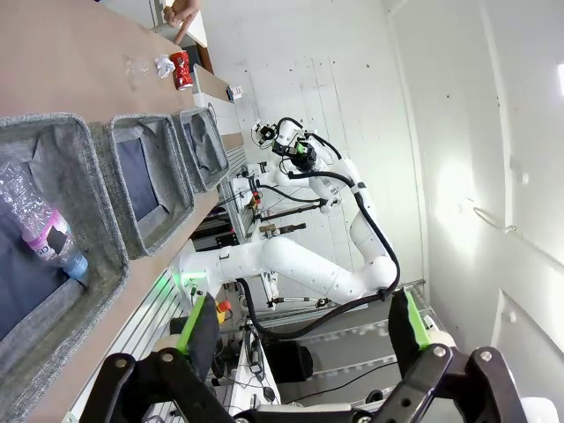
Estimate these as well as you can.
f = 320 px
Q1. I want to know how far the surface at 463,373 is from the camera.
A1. Around 8.3 cm.

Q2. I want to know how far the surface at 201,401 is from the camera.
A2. Around 7.7 cm.

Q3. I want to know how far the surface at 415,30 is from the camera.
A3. Around 271.1 cm.

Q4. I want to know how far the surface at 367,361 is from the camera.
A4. Around 313.8 cm.

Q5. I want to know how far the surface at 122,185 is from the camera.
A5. Around 40.4 cm.

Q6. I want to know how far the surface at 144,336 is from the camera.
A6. Around 72.5 cm.

